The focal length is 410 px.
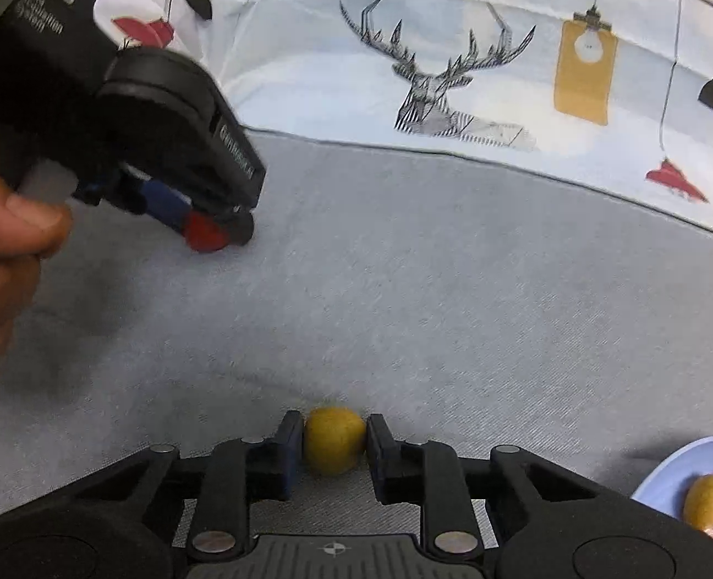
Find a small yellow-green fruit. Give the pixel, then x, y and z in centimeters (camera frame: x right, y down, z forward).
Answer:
(334,439), at (-0.7, 4.7, 12.3)

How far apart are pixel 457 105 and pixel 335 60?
5.42 inches

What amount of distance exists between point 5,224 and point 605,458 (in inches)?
9.85

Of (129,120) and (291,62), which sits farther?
(291,62)

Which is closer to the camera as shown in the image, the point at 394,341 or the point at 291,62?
the point at 394,341

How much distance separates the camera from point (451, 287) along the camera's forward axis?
22.3cm

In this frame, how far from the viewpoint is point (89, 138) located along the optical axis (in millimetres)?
106

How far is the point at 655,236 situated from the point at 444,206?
17.2cm

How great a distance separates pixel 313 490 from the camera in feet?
0.502

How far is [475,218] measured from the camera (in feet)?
0.844

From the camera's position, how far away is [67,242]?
9.67 inches

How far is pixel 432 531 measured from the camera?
2.32 inches

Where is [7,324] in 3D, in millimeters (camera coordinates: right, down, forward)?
(-114, 9, 99)

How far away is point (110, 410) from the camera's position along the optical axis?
0.170 meters

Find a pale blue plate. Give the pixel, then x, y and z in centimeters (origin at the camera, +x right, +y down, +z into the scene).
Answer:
[669,466], at (14.1, 7.4, 13.0)

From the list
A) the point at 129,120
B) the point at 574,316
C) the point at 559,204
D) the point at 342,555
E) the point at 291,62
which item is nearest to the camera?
the point at 342,555

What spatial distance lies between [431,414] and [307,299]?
8.7cm

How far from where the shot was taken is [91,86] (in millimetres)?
85

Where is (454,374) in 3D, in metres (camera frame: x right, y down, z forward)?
(0.047, 0.040, 0.192)

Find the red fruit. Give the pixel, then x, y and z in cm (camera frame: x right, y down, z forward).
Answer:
(202, 233), at (-8.6, -3.3, 22.1)
